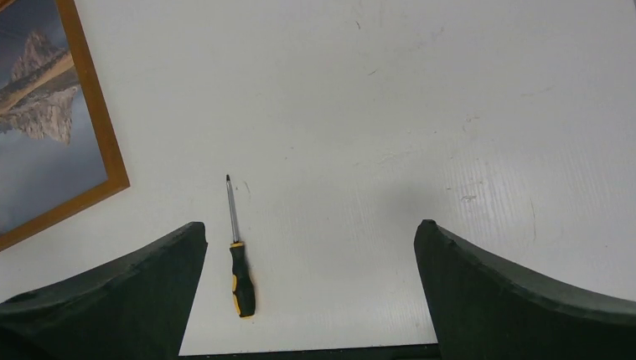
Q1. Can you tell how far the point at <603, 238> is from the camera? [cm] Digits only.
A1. 39.1

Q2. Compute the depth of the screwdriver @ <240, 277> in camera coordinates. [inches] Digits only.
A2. 19.2

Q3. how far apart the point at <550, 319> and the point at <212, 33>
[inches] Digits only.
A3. 22.2

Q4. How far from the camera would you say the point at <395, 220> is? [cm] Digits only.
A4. 45.4

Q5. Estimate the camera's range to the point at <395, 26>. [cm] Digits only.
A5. 45.9

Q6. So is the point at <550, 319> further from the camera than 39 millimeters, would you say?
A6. Yes.

